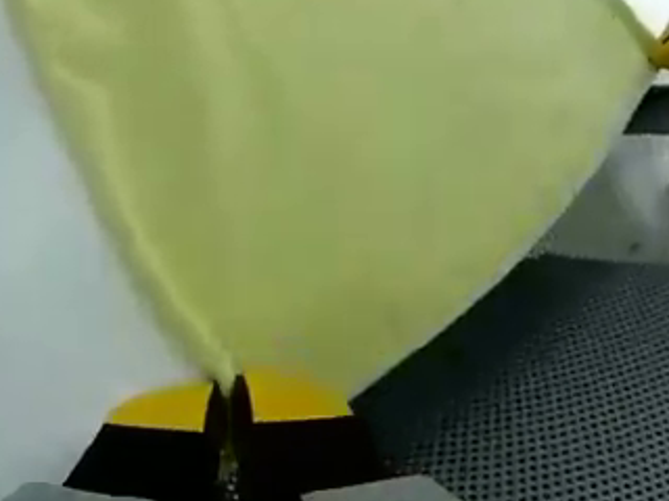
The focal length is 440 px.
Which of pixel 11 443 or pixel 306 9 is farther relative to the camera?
pixel 306 9

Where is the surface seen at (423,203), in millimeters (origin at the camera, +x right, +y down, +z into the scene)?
(33, -16, 160)

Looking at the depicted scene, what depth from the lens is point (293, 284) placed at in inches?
5.46

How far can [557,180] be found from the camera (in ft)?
0.64

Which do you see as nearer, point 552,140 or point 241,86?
point 241,86

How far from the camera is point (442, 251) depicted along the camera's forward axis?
163 millimetres

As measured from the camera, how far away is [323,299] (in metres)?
0.14

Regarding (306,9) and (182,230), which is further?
(306,9)

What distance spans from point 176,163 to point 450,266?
0.10 m

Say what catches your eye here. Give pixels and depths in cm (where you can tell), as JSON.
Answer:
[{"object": "garment", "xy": [318, 78], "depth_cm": 14.7}, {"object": "perforated grey floor mat", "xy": [653, 433]}]

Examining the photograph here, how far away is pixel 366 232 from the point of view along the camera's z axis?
150 mm

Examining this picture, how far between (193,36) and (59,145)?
58 mm

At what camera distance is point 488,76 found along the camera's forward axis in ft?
0.59

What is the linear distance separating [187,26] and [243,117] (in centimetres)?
3.9

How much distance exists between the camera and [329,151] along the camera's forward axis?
0.15m

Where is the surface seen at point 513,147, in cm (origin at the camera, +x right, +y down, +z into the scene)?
(8.1, -4.2, 18.3)

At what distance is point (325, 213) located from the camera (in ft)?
0.47

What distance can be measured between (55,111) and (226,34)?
6.4 cm
